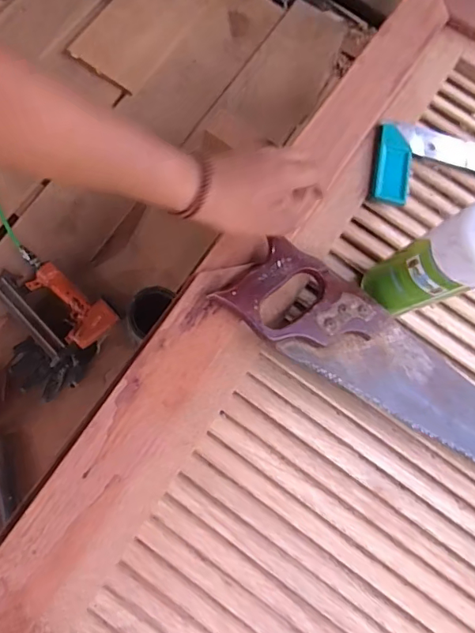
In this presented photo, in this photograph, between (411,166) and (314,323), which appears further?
(411,166)

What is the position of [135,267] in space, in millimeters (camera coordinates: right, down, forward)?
(-234, -109, 1021)

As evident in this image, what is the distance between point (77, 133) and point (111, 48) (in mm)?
1003

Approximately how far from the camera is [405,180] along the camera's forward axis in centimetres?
60.9

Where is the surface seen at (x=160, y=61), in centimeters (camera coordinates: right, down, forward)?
(-20.7, -64.0, 117.0)

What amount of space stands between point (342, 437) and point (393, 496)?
76 mm

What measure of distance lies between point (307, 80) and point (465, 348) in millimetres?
881

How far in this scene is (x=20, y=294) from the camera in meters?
0.947

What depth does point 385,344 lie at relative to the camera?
0.543 meters

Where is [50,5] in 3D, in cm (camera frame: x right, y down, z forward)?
(-46.5, -76.6, 109.4)

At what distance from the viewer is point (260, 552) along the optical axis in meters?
0.505

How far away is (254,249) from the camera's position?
53.9 centimetres

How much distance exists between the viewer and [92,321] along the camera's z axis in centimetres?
92.1

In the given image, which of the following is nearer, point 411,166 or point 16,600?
point 16,600

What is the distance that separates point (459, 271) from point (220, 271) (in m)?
0.218

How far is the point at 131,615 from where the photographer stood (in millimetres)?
462

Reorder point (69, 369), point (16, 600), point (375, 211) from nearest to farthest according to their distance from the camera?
1. point (16, 600)
2. point (375, 211)
3. point (69, 369)

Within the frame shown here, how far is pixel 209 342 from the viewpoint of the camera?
1.632 ft

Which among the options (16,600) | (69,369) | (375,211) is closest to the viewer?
(16,600)

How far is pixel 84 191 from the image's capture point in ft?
3.324

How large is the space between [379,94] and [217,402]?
42.6cm

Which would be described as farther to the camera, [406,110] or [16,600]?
[406,110]

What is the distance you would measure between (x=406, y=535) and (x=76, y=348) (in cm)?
66.7
